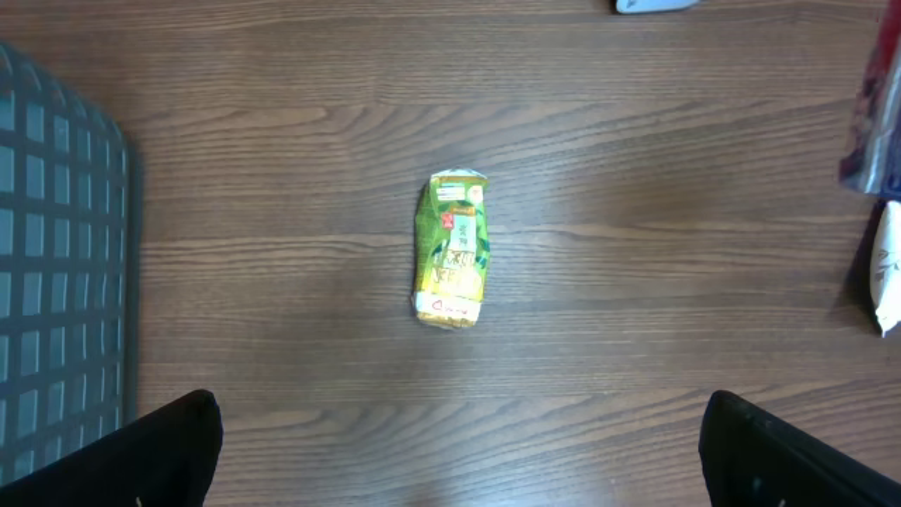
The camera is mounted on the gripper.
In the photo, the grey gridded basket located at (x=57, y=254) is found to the left of the gripper.
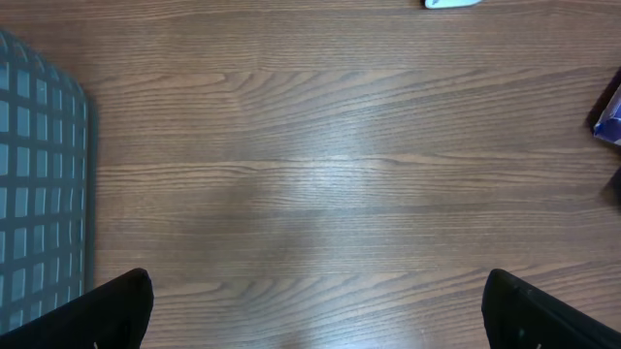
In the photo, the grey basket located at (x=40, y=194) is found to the left of the gripper.
